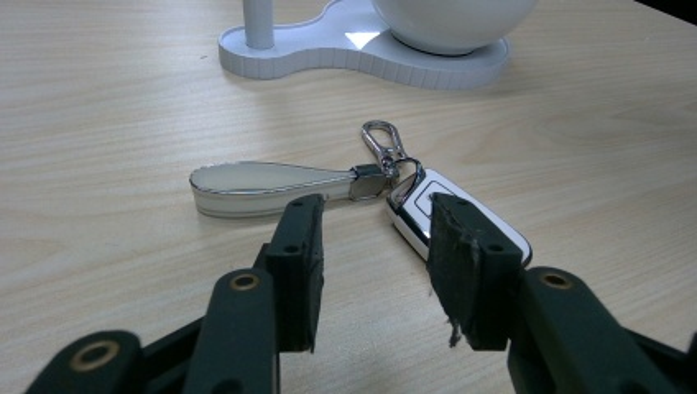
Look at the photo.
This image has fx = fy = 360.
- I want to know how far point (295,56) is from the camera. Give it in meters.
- In camera coordinates, point (295,56) has a depth of 0.251 meters.
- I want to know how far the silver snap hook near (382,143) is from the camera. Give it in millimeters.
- In this image, the depth of the silver snap hook near (382,143) is roughly 212 millimeters.
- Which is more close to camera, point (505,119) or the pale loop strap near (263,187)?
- Depth-wise, of point (505,119) and the pale loop strap near (263,187), the nearer is the pale loop strap near (263,187).
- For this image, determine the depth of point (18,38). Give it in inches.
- Point (18,38) lies at roughly 9.5 inches from the camera.
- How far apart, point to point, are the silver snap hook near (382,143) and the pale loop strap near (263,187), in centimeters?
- A straight line from the silver snap hook near (382,143) to the pale loop strap near (263,187) would be 8.5 centimeters long.
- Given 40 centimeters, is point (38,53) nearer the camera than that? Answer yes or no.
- Yes
